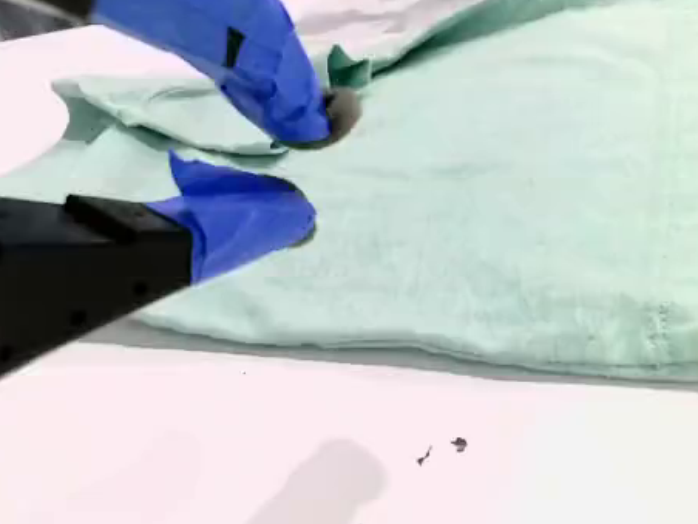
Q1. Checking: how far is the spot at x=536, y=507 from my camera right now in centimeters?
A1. 17.4 cm

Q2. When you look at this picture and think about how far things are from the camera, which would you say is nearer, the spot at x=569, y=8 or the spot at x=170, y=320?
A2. the spot at x=170, y=320

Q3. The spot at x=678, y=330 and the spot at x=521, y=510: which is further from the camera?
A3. the spot at x=678, y=330

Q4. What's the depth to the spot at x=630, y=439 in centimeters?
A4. 18.3 cm

